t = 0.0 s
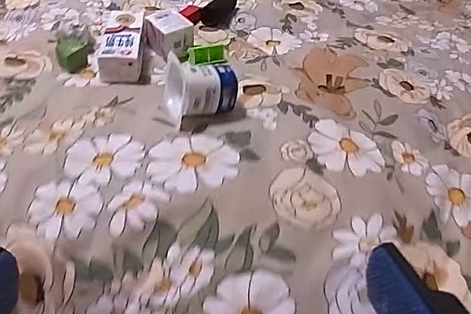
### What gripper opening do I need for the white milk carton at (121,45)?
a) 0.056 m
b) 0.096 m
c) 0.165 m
a) 0.056 m

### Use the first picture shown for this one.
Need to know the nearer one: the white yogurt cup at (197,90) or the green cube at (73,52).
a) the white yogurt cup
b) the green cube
a) the white yogurt cup

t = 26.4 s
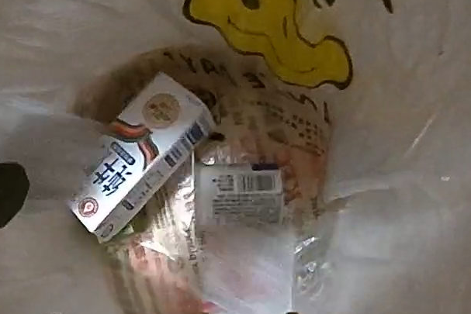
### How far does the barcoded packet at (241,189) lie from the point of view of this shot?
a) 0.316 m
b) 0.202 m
a) 0.316 m

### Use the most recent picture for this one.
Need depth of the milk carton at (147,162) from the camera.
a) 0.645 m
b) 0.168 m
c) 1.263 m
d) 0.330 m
d) 0.330 m

